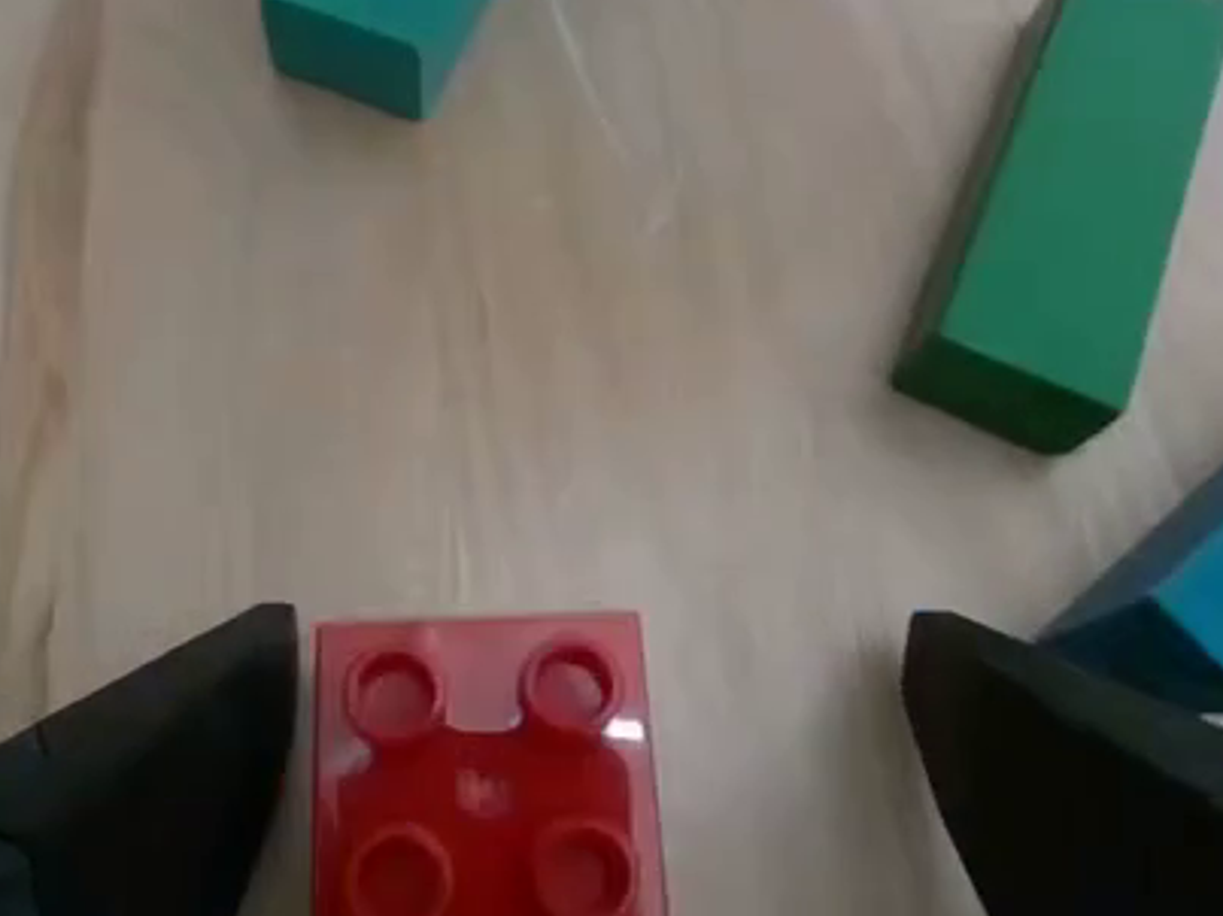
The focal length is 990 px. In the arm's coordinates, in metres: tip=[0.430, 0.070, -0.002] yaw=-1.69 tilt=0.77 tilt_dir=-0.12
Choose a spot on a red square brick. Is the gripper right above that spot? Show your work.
Red square brick: pixel (490, 805)
Going straight down, the gripper lands at: (602, 643)
Gap right in the picture ≈ -0.012 m
Gap up in the picture ≈ -0.019 m
Picture right, in the arm's axes = (cos(yaw), sin(yaw)) = (cos(-1.69), sin(-1.69)) = (-0.119, -0.993)
Picture up, in the arm's axes = (-sin(yaw), cos(yaw)) = (0.993, -0.119)
Move = gap right × picture right + gap up × picture up = -0.012 × (-0.119, -0.993) + (-0.019) × (0.993, -0.119) = (-0.017, 0.014) m
Target = tip + move = (0.430, 0.070) + (-0.017, 0.014) = (0.413, 0.084) m
Distance to move = √((-0.017)² + 0.014²) = 0.022 m
Lined up (within 0.02 m)? 0.022 ≥ 0.02, so no
